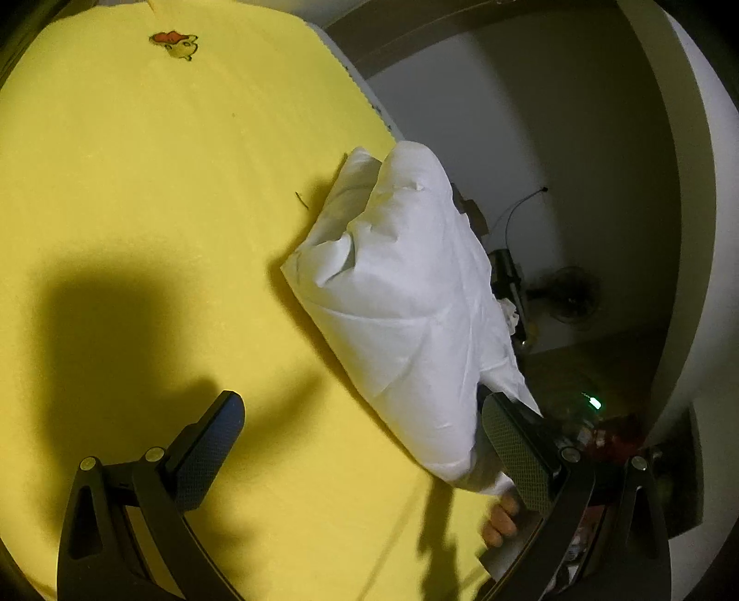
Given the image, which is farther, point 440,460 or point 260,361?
point 440,460

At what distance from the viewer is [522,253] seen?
183.4cm

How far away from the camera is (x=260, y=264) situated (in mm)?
169

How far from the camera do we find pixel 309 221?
0.22 metres

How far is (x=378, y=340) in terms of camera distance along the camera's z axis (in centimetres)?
15.7

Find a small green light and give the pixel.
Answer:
(594, 403)

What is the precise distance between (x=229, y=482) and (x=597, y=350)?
121.02 inches

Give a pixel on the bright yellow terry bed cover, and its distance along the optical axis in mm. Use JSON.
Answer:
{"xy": [138, 194], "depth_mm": 107}

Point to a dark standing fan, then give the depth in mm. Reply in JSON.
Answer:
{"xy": [573, 296], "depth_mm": 1665}

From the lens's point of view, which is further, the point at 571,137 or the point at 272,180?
the point at 571,137

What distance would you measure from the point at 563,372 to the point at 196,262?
2.92 m

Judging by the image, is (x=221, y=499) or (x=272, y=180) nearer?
(x=221, y=499)

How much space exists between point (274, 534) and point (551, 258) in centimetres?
223.4

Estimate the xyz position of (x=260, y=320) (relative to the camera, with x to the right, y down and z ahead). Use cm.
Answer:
(-6.2, 0.6, 15.9)

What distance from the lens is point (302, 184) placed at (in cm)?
22.1

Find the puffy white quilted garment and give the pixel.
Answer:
[407,296]

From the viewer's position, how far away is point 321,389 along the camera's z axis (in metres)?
0.18

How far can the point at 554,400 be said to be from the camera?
2075mm

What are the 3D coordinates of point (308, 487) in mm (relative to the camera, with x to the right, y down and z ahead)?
(-35, 107, 145)

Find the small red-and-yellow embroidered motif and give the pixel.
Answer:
[175,44]

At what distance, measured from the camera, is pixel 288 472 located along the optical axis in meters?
0.14

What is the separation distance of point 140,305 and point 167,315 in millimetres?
16
